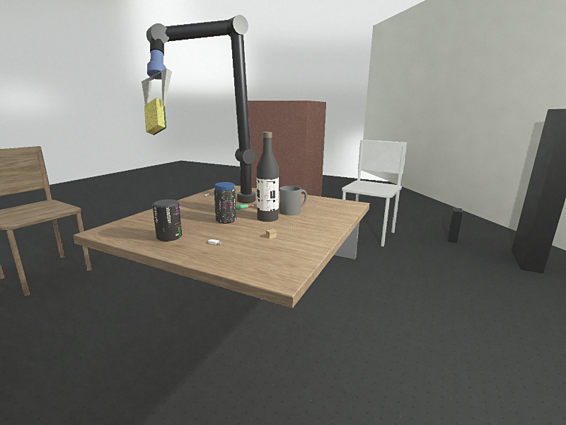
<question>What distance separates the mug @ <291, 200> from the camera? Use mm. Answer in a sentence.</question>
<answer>Measured from the camera, the mug @ <291, 200> is 1149 millimeters away.</answer>
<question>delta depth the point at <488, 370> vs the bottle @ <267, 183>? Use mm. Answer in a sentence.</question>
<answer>Subtracting the depth of the bottle @ <267, 183> from that of the point at <488, 370> gives 371 millimeters.</answer>
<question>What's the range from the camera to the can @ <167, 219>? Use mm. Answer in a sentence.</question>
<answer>The distance between the lens and the can @ <167, 219> is 906 millimeters.</answer>
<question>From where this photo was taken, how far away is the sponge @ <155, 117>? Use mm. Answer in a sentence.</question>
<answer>In this image, the depth of the sponge @ <155, 117> is roughly 1017 millimeters.</answer>
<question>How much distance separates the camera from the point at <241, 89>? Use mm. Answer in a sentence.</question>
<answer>The point at <241, 89> appears at a camera distance of 1183 millimeters.</answer>
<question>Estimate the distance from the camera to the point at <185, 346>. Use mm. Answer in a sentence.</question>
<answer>The point at <185, 346> is at a depth of 1554 millimeters.</answer>
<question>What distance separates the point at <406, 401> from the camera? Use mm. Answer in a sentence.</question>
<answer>The estimated depth of the point at <406, 401> from the camera is 1270 millimeters.</answer>
